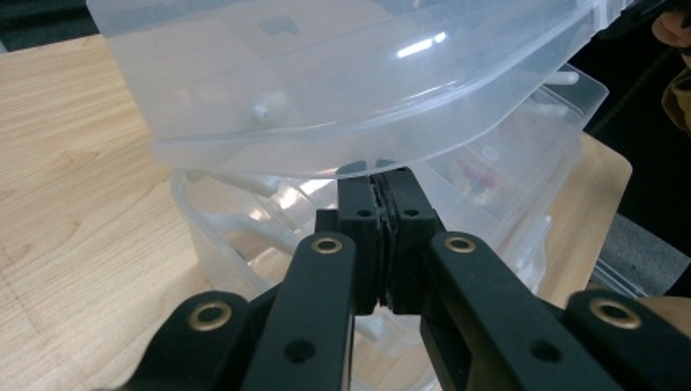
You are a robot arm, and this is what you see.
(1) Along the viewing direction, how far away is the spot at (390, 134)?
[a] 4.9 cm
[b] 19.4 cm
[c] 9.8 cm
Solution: [c] 9.8 cm
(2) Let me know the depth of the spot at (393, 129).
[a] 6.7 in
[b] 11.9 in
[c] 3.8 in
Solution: [c] 3.8 in
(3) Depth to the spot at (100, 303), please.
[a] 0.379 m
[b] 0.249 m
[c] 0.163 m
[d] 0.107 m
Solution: [b] 0.249 m
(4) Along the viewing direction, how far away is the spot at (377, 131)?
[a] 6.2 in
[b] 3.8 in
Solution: [b] 3.8 in
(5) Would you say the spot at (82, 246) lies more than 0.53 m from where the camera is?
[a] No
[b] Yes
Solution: [a] No
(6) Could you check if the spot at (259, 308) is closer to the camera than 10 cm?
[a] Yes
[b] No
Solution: [a] Yes
